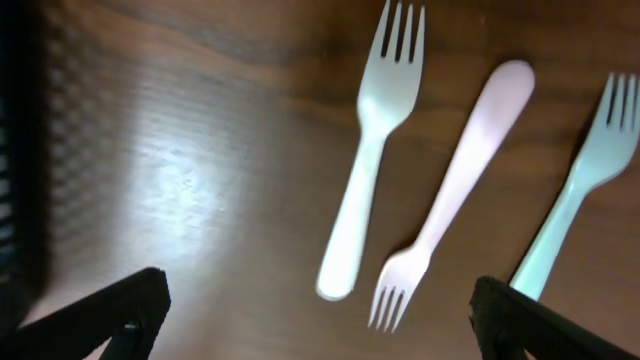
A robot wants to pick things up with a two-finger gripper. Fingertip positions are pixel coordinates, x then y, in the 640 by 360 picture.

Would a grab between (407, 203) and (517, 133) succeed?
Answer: No

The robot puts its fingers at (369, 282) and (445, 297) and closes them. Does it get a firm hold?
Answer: No

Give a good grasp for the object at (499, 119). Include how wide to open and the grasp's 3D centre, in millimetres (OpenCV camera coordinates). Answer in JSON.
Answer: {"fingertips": [[395, 177], [491, 213]], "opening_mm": 60, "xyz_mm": [68, 9, 173]}

